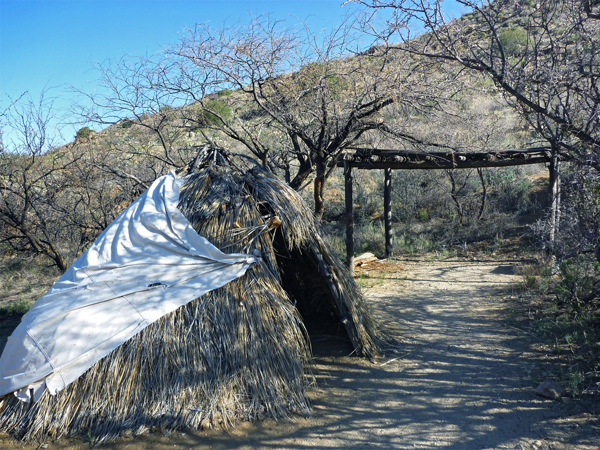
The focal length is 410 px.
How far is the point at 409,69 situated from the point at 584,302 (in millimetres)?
4212

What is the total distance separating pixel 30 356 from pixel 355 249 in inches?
360

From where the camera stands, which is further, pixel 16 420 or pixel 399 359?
pixel 399 359

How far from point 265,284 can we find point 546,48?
4168mm

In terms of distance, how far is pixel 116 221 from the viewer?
462cm

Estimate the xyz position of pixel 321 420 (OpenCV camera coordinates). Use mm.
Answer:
(201, 1792, 3783)

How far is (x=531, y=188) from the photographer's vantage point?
41.1 feet

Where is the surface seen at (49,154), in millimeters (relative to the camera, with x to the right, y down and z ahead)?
(-4690, -1317, 7727)

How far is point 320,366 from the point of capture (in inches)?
190

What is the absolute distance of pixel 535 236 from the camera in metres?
9.98

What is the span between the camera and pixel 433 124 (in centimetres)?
783

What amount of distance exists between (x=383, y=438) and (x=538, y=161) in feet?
24.0

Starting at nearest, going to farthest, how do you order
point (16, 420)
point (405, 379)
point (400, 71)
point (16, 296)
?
point (16, 420) < point (405, 379) < point (400, 71) < point (16, 296)

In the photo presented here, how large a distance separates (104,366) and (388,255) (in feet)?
27.8

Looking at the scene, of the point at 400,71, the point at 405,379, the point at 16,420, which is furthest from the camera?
the point at 400,71

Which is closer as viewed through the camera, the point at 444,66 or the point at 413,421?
the point at 413,421

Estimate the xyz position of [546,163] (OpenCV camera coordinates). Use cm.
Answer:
(567, -142, 947)

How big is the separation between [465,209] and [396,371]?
916 centimetres

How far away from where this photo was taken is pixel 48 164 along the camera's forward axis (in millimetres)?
7754

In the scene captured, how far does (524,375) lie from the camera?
14.2 feet

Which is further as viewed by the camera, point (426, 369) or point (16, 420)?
point (426, 369)

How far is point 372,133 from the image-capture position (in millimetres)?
8125

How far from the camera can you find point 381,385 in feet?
14.3
